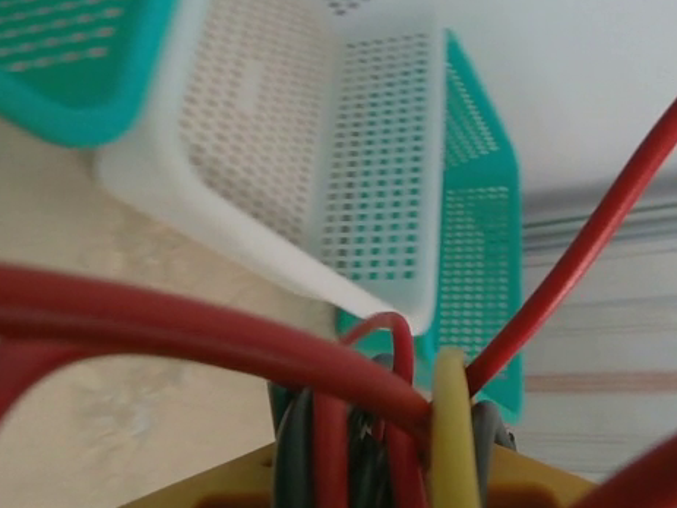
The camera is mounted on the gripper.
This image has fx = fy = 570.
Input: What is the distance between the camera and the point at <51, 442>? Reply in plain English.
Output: 28.5 cm from the camera.
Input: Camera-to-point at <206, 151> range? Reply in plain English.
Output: Around 39.0 cm.
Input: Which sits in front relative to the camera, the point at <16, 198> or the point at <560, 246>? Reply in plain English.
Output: The point at <16, 198>, it seems.
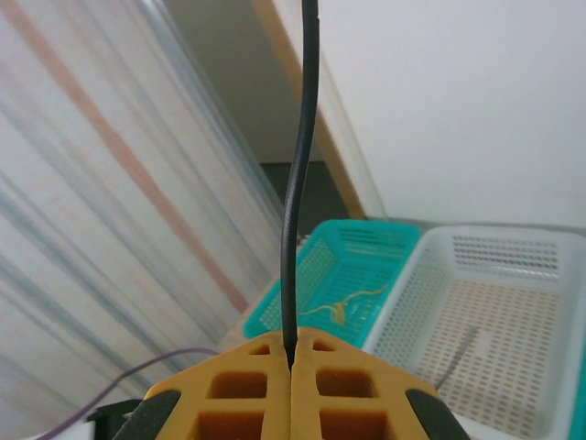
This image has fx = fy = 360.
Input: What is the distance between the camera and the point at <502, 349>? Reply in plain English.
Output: 57.1 cm from the camera.
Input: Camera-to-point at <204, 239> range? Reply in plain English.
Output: Around 91.4 cm.
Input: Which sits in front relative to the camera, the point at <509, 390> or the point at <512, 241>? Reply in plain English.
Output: The point at <509, 390>, it seems.
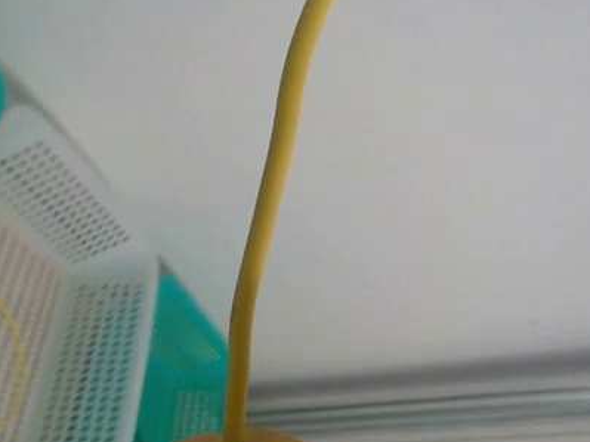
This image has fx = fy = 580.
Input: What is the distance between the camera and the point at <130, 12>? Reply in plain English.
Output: 52.5 cm from the camera.
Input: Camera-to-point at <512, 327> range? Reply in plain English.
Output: Around 90.6 cm.
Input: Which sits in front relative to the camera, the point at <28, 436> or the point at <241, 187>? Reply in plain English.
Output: The point at <28, 436>, it seems.
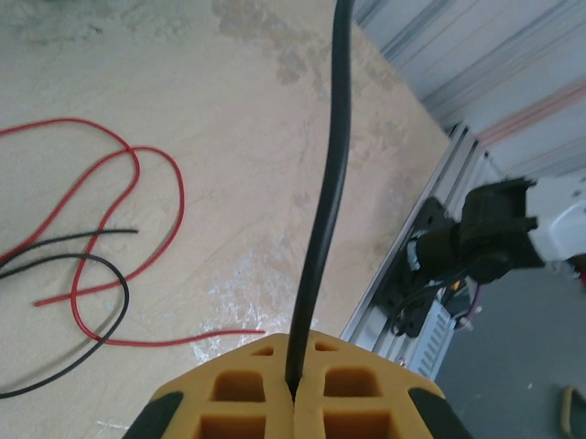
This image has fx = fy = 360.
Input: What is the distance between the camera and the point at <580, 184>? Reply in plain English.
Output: 30.1 cm from the camera.
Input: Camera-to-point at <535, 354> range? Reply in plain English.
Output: Around 51.9 cm.
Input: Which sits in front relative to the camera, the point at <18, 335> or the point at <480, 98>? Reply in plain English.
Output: The point at <18, 335>, it seems.
